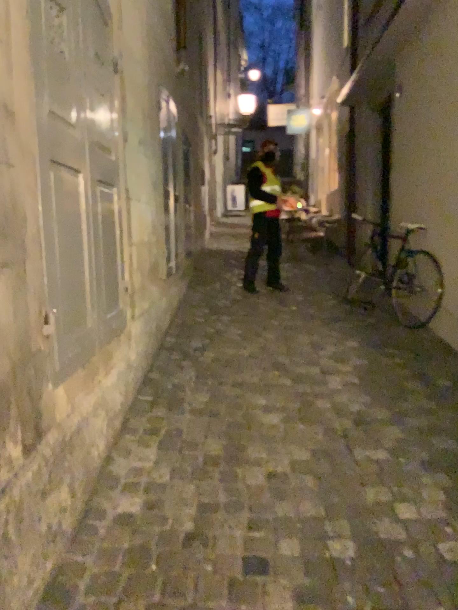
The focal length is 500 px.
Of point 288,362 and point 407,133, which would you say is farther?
point 407,133

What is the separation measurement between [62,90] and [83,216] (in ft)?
1.64

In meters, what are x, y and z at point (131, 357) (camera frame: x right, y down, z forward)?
(-0.57, 0.35, 2.95)

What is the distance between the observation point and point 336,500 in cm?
204

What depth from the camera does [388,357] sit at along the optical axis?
11.8ft

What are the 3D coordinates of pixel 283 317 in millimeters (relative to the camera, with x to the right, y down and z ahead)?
(524, 175, 4715)

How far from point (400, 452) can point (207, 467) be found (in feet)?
3.00

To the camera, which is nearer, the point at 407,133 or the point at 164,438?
the point at 164,438

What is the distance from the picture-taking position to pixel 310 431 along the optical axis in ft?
8.52

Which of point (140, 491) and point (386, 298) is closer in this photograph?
point (140, 491)

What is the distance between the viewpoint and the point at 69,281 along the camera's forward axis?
1931 millimetres

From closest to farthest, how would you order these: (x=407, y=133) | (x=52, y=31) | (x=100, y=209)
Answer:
(x=52, y=31) → (x=100, y=209) → (x=407, y=133)

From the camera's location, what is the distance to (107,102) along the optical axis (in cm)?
248

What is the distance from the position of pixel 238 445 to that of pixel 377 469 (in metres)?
0.65

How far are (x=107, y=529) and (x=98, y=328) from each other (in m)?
0.89

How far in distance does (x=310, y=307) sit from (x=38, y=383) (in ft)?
12.1

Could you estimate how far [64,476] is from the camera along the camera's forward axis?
5.73 ft

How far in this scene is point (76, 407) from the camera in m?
1.96

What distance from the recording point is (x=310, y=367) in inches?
138

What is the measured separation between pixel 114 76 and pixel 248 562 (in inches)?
92.3

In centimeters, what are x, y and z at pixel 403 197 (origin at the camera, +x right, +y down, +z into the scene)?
(161, -92, 461)

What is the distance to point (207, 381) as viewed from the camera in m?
3.23

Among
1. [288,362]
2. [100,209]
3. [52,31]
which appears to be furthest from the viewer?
[288,362]
